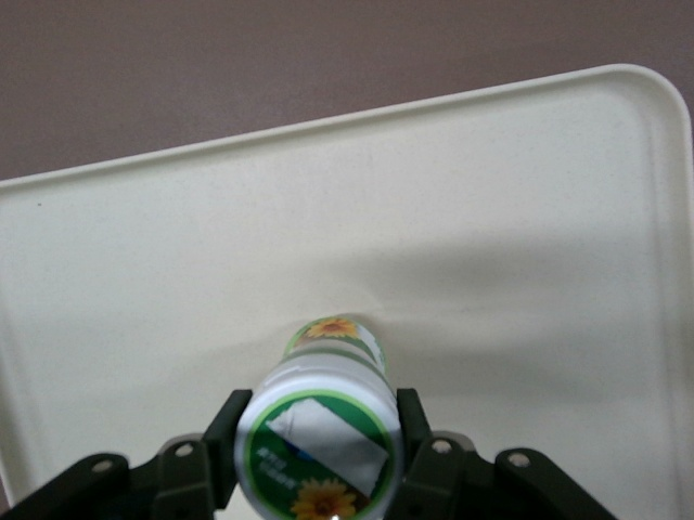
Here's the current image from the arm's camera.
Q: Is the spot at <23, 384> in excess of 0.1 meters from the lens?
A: Yes
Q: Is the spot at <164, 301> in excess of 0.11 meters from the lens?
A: Yes
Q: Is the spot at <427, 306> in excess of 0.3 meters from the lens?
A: No
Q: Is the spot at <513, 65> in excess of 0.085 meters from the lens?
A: Yes
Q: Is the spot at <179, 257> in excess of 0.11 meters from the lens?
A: Yes
